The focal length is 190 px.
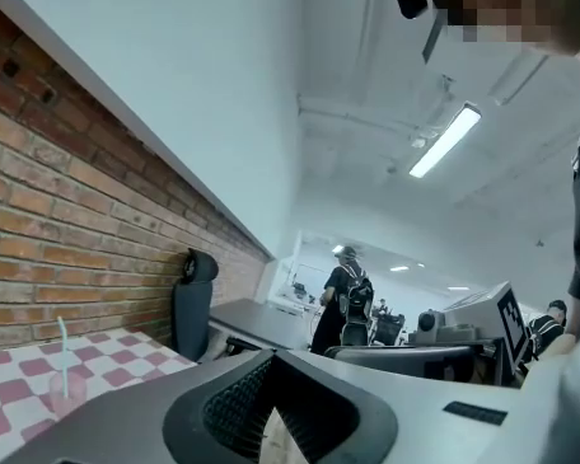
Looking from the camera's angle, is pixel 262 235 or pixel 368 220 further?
pixel 368 220

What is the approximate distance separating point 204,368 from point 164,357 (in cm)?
69.7

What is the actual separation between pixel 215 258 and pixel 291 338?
82.7 centimetres

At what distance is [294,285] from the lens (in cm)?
441.2

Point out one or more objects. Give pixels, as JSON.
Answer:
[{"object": "straw", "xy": [65, 362]}]

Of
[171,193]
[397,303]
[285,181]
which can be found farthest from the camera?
[397,303]

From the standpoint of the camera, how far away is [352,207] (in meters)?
3.224

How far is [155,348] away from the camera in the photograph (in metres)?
0.534

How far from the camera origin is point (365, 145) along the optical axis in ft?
7.847

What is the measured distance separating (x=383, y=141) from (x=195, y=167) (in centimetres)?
232.0

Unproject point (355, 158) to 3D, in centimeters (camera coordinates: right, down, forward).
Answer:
(97.2, -110.1, 274.3)

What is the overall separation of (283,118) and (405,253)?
2813mm

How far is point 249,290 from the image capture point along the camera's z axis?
2429 mm

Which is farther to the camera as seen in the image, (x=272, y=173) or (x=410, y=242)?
(x=410, y=242)

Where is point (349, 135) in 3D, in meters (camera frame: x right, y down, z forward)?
(0.759, -1.240, 2.320)

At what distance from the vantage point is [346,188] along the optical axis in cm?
329.6

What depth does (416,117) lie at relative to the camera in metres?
1.647

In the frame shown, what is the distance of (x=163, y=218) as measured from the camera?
71.6cm
